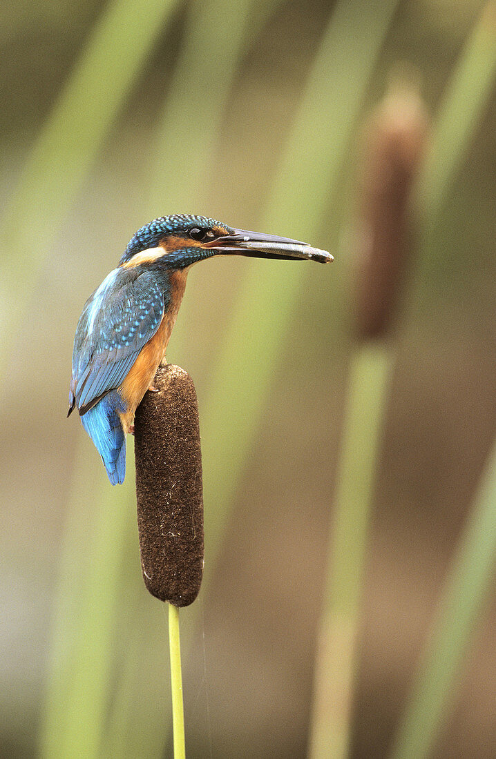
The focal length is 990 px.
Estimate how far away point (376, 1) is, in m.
0.630
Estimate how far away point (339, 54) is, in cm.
61.7
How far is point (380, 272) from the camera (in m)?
0.472
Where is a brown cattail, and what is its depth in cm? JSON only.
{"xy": [387, 203], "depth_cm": 47.0}
